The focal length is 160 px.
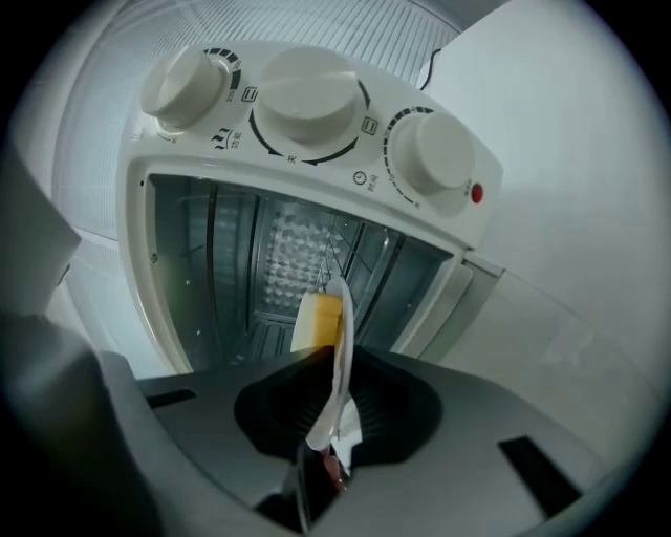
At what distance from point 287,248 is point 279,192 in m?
0.256

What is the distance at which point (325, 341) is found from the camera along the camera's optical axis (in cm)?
10.7

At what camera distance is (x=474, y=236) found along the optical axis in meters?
0.090

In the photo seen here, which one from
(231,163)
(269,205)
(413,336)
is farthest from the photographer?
(269,205)

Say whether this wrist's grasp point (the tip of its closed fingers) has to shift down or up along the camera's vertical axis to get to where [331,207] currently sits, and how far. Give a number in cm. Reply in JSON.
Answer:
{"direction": "up", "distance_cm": 8.2}

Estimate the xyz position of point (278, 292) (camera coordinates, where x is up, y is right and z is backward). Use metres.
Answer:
(-0.057, -0.138, -0.352)

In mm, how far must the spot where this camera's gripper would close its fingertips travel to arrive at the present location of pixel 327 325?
12

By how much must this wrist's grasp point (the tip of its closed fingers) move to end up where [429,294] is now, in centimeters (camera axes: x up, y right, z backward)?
(3.0, 8.6, -1.8)

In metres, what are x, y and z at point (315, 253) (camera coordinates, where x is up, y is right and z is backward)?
(0.030, -0.047, -0.325)

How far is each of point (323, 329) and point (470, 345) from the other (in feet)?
0.400

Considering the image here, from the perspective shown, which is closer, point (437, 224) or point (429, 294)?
point (437, 224)

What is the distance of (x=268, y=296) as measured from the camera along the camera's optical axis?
35.5 cm

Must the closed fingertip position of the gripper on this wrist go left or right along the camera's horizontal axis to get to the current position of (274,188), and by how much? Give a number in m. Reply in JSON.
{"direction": "left", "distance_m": 0.022}

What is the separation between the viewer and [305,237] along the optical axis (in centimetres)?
30.7

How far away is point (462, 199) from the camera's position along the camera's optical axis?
0.250ft

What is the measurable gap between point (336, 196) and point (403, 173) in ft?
0.109

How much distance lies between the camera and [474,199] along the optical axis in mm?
78

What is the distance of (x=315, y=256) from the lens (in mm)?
328

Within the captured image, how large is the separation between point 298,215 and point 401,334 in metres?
0.255

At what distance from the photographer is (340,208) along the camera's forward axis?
73mm

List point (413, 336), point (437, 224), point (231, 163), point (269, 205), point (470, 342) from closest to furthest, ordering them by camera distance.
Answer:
1. point (231, 163)
2. point (437, 224)
3. point (470, 342)
4. point (413, 336)
5. point (269, 205)

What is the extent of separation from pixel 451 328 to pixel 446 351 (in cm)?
2.3

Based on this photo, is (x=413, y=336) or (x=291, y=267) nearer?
(x=413, y=336)

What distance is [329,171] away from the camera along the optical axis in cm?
6.1

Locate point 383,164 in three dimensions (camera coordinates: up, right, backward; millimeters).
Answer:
(46, 20, -62)

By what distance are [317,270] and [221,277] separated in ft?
0.782

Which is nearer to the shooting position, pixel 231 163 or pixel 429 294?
pixel 231 163
